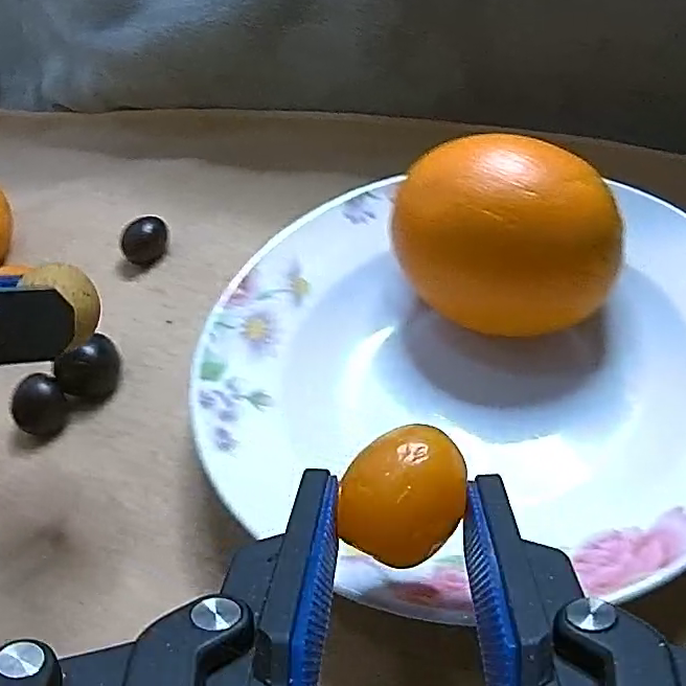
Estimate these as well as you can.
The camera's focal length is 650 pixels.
**If the gripper is at the image centre, which way, right or left, must it move in the image to reach the white floral plate @ x=630, y=430? Answer in JSON.**
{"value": "right"}

**For someone standing in front of the camera and facing it, is the large orange @ x=507, y=227 to their right or left? Answer in JSON.**
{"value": "left"}

